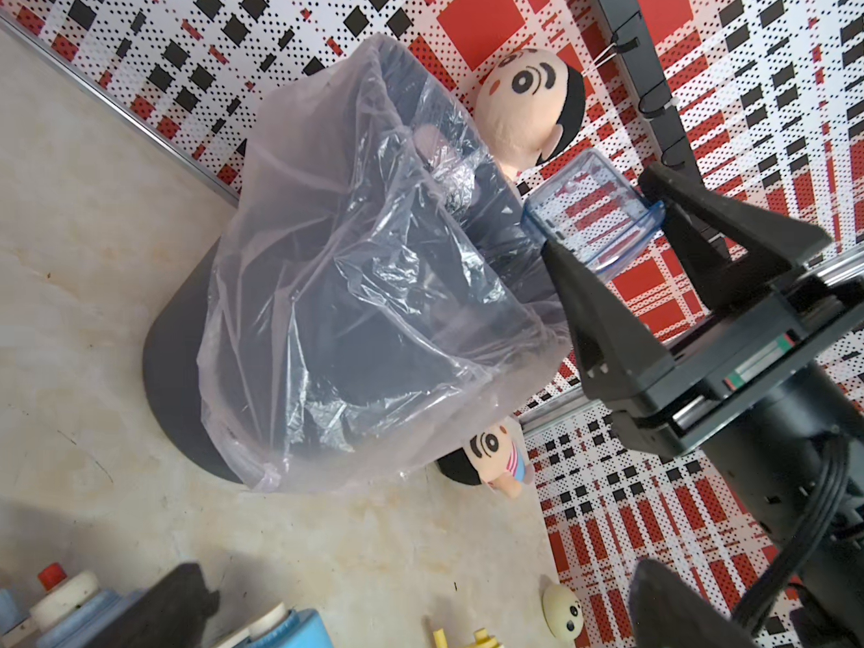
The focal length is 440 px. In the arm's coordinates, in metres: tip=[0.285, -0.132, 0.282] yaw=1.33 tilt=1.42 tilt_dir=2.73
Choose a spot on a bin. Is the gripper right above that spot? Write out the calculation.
Bin: pixel (176, 370)
Spot straight below the gripper: below the picture
Error right in the picture: about -0.020 m
Error up in the picture: about 0.190 m
Picture right, in the arm's axes = (cos(yaw), sin(yaw)) = (cos(1.33), sin(1.33)) = (0.238, 0.971)
Picture up, in the arm's axes = (-sin(yaw), cos(yaw)) = (-0.971, 0.238)
Move = error right * picture right + error up * picture up = -0.020 * (0.238, 0.971) + 0.190 * (-0.971, 0.238) = (-0.189, 0.026) m
Target = tip + move = (0.285, -0.132) + (-0.189, 0.026) = (0.096, -0.106) m
Length of the move = sqrt((-0.189)^2 + 0.026^2) = 0.191 m
Lined up (within 0.02 m)? 0.191 >= 0.02, so no
